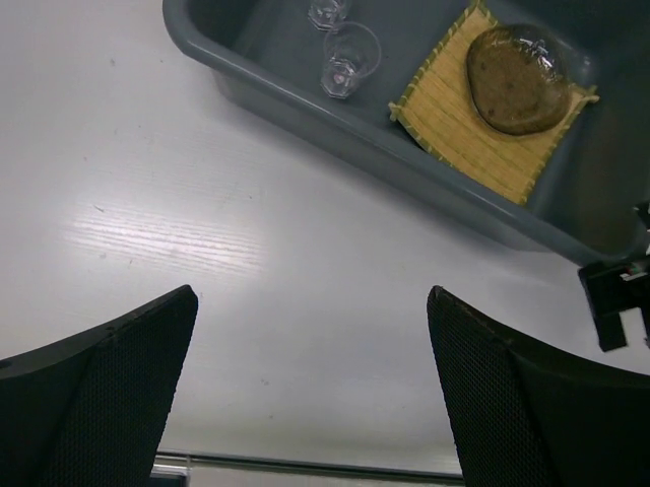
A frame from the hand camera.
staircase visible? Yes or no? No.
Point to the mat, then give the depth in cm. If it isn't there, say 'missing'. <478, 131>, 52 centimetres
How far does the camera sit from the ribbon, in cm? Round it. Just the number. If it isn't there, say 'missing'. missing
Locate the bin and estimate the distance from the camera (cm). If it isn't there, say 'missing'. <304, 112>, 35 centimetres
